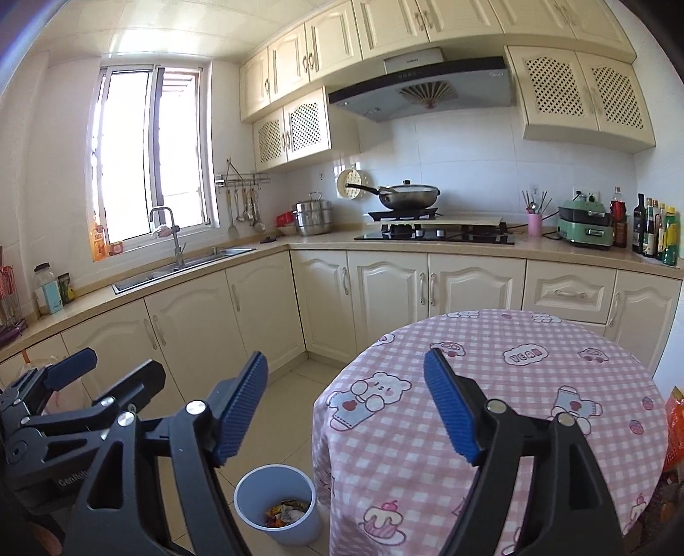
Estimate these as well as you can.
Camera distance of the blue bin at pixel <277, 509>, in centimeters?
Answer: About 61.7 cm.
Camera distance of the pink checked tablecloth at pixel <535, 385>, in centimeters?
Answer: About 29.1 cm.
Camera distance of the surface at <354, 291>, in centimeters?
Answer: About 128.6 cm.
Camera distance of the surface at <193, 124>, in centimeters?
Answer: About 143.0 cm.
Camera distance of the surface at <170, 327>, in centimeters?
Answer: About 93.5 cm.
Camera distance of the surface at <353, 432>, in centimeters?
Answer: About 28.1 cm.
